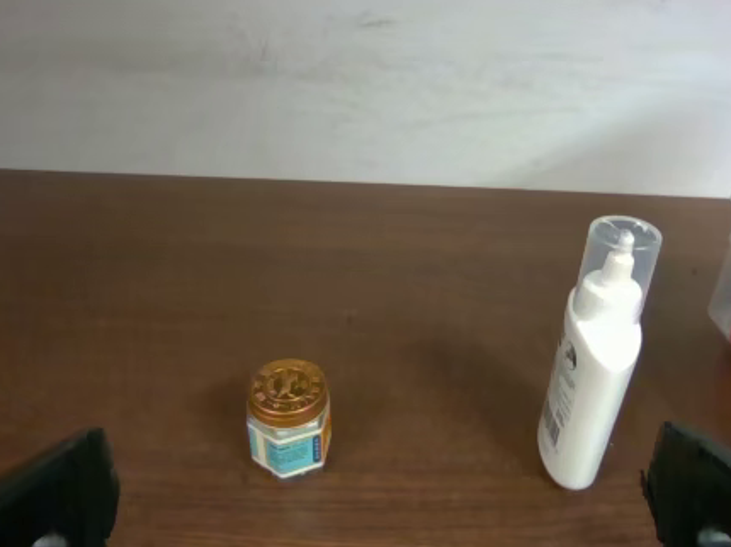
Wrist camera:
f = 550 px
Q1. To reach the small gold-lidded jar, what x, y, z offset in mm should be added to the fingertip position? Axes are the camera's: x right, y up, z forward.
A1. (-47, -47, 171)

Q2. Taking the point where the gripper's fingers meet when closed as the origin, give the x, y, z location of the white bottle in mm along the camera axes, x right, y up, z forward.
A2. (94, 0, 143)

